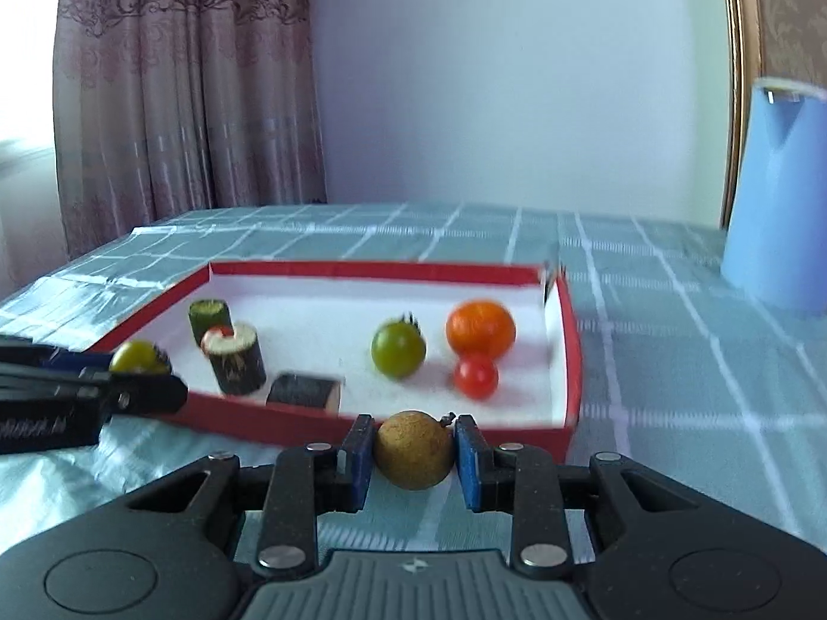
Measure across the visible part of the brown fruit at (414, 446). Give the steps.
True size ≈ 2.4 cm
Edge pixels: (414, 411), (414, 490)
Size in pixels = 490 − 411 = 79 px
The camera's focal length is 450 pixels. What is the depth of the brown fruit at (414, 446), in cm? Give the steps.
Depth = focal length × true size / size in pixels = 450 × 2.4 / 79 = 13.7 cm
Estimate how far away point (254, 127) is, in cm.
121.9
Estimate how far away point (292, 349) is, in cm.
31.5
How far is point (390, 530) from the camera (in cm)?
17.6
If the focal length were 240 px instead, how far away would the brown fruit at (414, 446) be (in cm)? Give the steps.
Depth = focal length × true size / size in pixels = 240 × 2.4 / 79 = 7.3 cm
